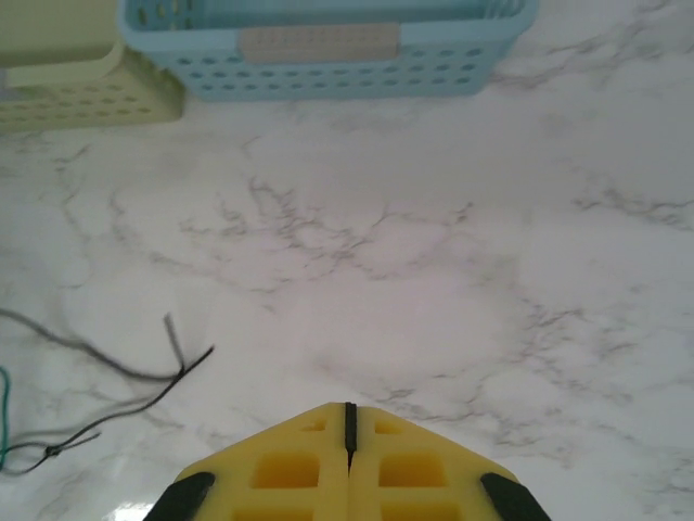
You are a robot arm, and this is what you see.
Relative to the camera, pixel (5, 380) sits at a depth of 29.0 cm.
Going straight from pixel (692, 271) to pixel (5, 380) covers 44.9 cm.
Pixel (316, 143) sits 28.9 cm from the camera.
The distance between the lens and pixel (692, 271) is 25.5 cm.
